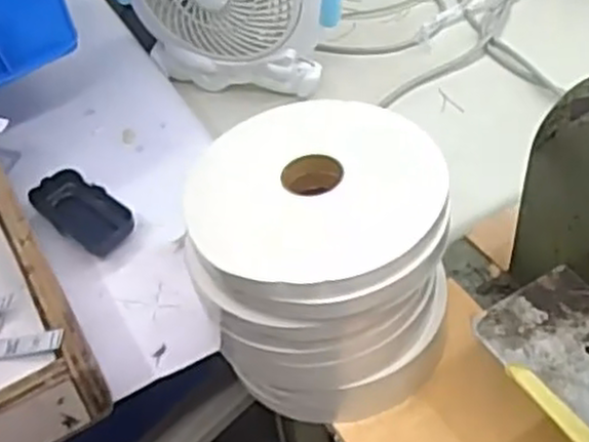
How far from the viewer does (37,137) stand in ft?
2.607

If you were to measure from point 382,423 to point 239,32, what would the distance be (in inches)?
18.07

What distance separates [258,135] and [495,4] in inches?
23.57

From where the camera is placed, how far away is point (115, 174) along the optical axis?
0.742m

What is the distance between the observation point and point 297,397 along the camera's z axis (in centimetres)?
54.8

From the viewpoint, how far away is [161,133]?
2.579ft

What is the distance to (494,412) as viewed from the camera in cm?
54.3

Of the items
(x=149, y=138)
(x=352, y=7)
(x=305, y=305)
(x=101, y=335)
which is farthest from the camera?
(x=352, y=7)

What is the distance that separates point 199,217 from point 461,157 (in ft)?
1.354

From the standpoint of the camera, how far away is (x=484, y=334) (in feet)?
1.590

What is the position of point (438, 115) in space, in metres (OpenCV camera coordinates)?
(0.162, -0.119, 0.857)

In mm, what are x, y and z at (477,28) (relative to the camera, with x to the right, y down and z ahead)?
(233, -245, 962)

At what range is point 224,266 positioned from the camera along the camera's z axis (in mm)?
453

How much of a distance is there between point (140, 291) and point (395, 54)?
1.506ft

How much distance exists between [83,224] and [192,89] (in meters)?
0.274

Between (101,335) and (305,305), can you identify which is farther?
(101,335)

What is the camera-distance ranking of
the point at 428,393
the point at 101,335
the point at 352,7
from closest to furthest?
the point at 428,393 → the point at 101,335 → the point at 352,7

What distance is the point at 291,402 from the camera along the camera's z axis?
0.549 metres

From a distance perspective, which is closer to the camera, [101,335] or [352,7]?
[101,335]

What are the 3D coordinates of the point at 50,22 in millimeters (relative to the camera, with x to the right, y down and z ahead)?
(-229, -187, 717)

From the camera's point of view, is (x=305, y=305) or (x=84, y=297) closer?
(x=305, y=305)

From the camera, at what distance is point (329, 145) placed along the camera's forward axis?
1.650ft

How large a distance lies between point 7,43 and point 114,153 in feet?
0.465
